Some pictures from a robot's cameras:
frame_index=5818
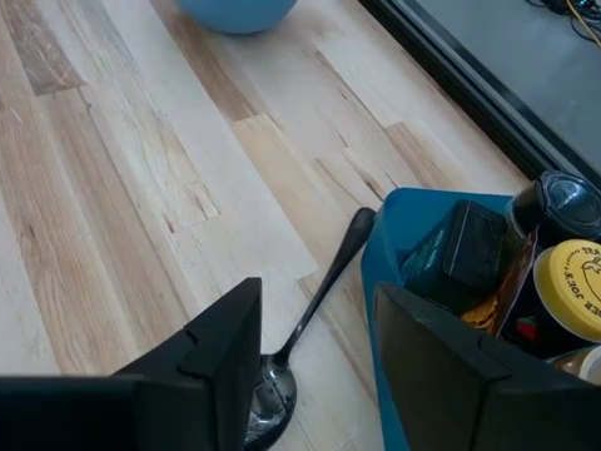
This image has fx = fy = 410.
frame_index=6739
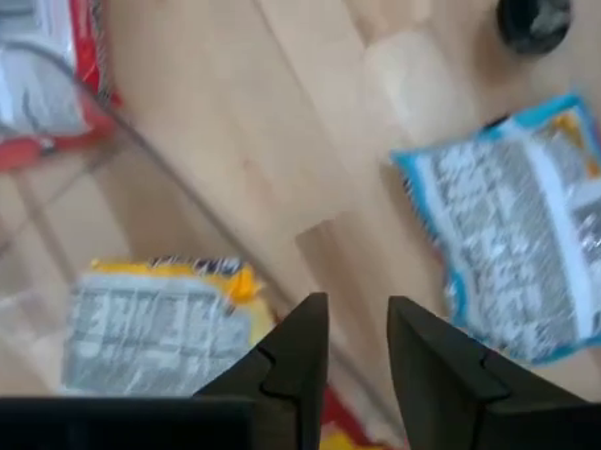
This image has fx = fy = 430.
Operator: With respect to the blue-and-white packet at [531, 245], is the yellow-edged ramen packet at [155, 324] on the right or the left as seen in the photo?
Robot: Left.
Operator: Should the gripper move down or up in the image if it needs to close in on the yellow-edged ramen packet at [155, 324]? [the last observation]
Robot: Down.
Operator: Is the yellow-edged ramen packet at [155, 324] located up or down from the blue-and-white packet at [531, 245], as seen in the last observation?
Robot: Down.
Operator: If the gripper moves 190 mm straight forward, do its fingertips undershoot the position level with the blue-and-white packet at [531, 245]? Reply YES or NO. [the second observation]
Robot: NO.
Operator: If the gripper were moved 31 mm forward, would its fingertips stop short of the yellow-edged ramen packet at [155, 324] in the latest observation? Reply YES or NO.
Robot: YES.
